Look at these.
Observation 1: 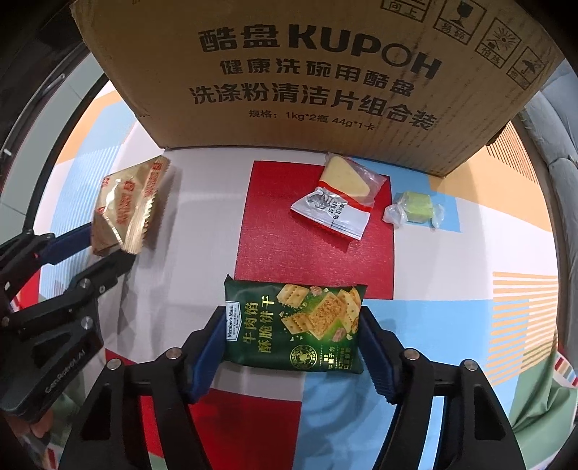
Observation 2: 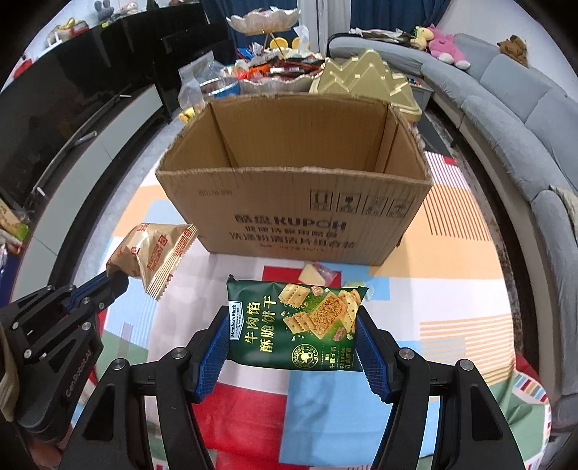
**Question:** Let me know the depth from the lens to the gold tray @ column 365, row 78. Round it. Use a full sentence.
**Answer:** The distance between the lens and the gold tray @ column 365, row 78 is 11 inches.

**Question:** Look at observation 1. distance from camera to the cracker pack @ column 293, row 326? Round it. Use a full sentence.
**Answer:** In camera coordinates, the cracker pack @ column 293, row 326 has a depth of 4 inches.

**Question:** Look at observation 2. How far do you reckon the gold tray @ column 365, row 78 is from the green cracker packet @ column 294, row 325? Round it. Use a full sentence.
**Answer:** Going straight from the gold tray @ column 365, row 78 to the green cracker packet @ column 294, row 325 covers 15 inches.

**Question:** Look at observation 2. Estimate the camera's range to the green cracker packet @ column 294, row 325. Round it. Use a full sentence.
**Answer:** The green cracker packet @ column 294, row 325 is at a depth of 4 inches.

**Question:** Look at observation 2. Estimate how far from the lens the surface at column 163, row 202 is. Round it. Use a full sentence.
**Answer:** The picture puts the surface at column 163, row 202 at a depth of 14 inches.

